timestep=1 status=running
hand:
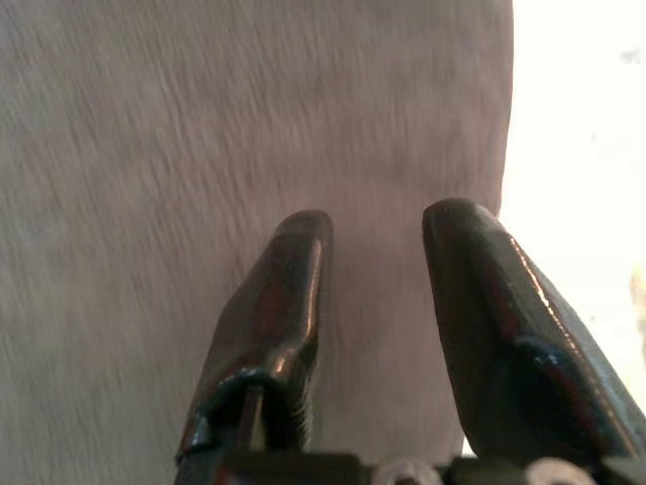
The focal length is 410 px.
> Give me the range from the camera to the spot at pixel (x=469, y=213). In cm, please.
8.0
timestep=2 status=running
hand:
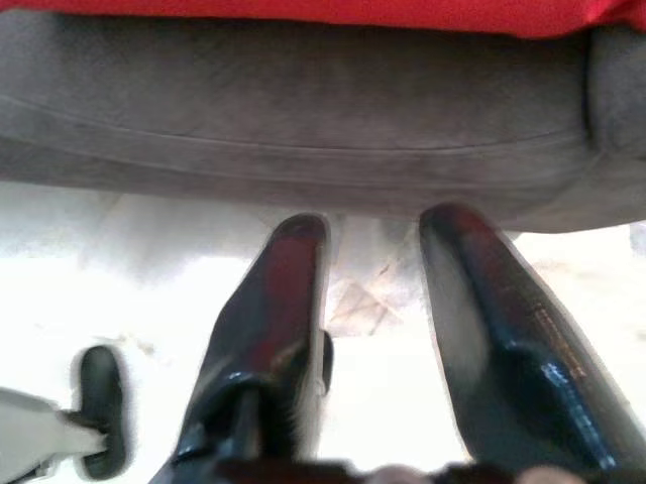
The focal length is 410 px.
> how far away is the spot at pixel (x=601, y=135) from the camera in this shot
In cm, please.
27.0
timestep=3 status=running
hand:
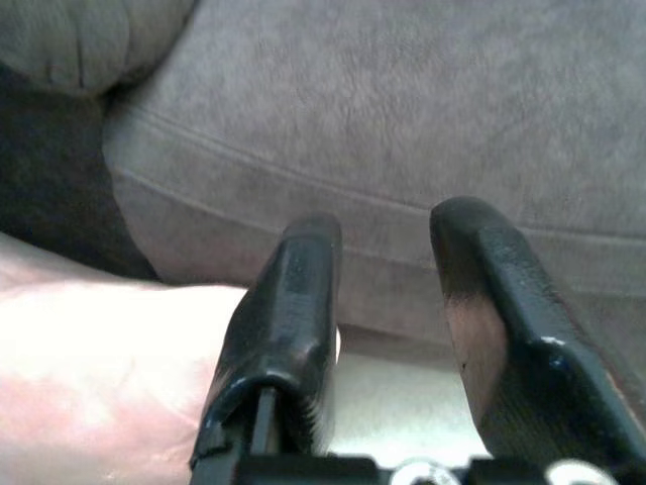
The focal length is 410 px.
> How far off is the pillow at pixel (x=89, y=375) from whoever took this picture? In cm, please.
26.5
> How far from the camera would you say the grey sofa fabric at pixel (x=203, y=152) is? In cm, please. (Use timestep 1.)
11.5
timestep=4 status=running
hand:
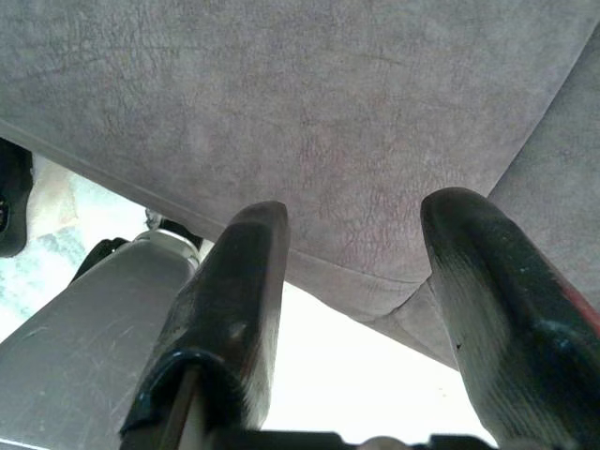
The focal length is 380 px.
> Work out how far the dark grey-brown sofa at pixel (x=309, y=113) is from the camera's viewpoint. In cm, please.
21.0
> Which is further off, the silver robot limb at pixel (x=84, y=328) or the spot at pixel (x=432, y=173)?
spot at pixel (x=432, y=173)
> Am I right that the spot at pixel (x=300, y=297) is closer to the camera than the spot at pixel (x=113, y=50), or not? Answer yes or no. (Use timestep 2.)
Yes
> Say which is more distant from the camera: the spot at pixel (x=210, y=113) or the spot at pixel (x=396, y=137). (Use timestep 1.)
spot at pixel (x=396, y=137)
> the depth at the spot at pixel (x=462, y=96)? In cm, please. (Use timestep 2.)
27.5
